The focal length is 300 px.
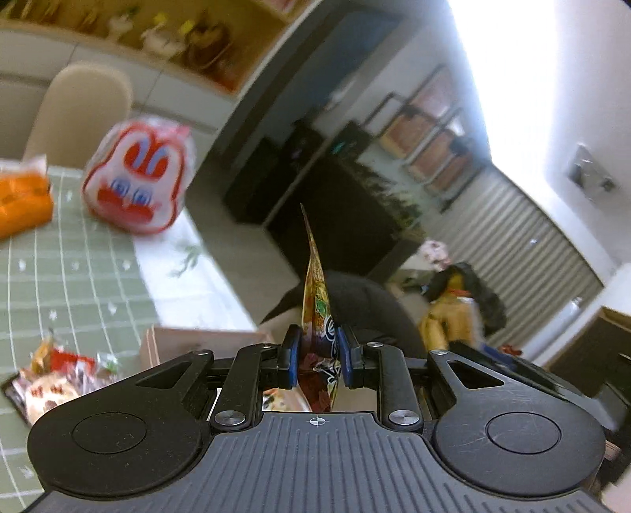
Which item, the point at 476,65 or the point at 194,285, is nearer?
the point at 194,285

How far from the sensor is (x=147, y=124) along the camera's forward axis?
408mm

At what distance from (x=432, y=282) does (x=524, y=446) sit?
2.296 metres

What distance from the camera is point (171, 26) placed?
35.83 inches

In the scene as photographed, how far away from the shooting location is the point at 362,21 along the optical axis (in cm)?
219.0

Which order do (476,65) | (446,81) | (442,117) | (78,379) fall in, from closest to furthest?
(78,379) → (476,65) → (446,81) → (442,117)

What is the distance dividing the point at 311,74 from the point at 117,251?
283.7 centimetres

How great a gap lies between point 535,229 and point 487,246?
0.793 m

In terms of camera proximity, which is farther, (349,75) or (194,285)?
(349,75)

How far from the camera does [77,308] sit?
1.041 feet

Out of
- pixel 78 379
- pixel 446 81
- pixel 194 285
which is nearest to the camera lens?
pixel 78 379

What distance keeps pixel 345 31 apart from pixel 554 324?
4561 millimetres

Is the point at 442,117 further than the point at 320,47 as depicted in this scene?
Yes

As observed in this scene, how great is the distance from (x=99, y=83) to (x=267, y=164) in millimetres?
1584

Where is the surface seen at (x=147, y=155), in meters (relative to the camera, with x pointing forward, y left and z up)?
(0.429, 0.293, 0.183)

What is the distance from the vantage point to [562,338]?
2.996 metres

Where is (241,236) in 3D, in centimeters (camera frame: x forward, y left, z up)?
(231.5, 59.2, 19.5)

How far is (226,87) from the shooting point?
4.065 feet

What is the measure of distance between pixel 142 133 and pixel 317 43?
2.980 meters

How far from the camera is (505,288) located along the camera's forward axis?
11.735 ft

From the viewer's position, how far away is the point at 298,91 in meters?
2.637

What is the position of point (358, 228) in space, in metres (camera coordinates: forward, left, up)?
(2.115, -0.311, 0.236)

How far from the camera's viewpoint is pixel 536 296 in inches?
130.65
